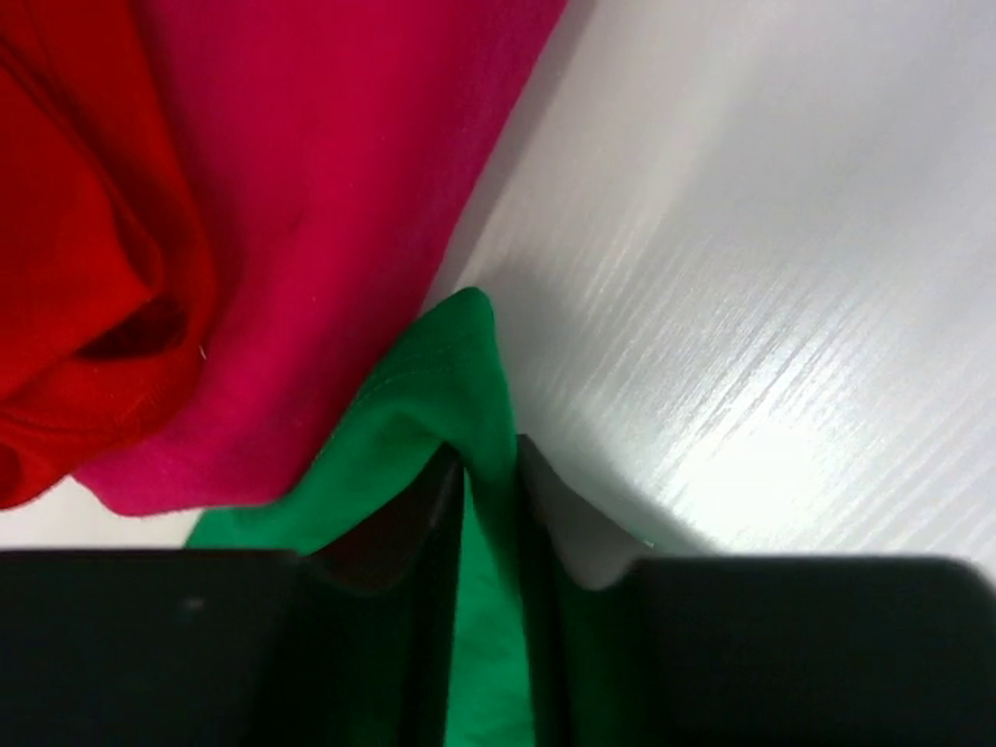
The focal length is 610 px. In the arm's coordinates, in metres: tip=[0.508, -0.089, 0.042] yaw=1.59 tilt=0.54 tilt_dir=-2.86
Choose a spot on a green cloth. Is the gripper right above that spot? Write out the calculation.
Green cloth: pixel (452, 366)
Going straight down, the gripper lands at: (485, 451)
Offset right in the image: about -0.008 m
Offset up in the image: about 0.021 m
Image right, in the arm's axes = (cos(yaw), sin(yaw)) = (cos(1.59), sin(1.59)) = (-0.019, 1.000)
Image up, in the arm's axes = (-sin(yaw), cos(yaw)) = (-1.000, -0.019)
Move = offset right * image right + offset up * image up = -0.008 * (-0.019, 1.000) + 0.021 * (-1.000, -0.019) = (-0.021, -0.008) m
New position = tip + move = (0.508, -0.089) + (-0.021, -0.008) = (0.487, -0.097) m
Distance to move = sqrt((-0.021)^2 + (-0.008)^2) = 0.022 m
Lined up (within 0.02 m)? 0.022 >= 0.02, so no
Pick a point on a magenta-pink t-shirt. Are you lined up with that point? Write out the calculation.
Magenta-pink t-shirt: pixel (343, 187)
Going straight down, the gripper lands at: (485, 451)
Offset right in the image: about -0.024 m
Offset up in the image: about 0.062 m
Image right, in the arm's axes = (cos(yaw), sin(yaw)) = (cos(1.59), sin(1.59)) = (-0.019, 1.000)
Image up, in the arm's axes = (-sin(yaw), cos(yaw)) = (-1.000, -0.019)
Move = offset right * image right + offset up * image up = -0.024 * (-0.019, 1.000) + 0.062 * (-1.000, -0.019) = (-0.062, -0.025) m
New position = tip + move = (0.508, -0.089) + (-0.062, -0.025) = (0.446, -0.114) m
Distance to move = sqrt((-0.062)^2 + (-0.025)^2) = 0.067 m
Lined up (within 0.02 m)? 0.067 >= 0.02, so no
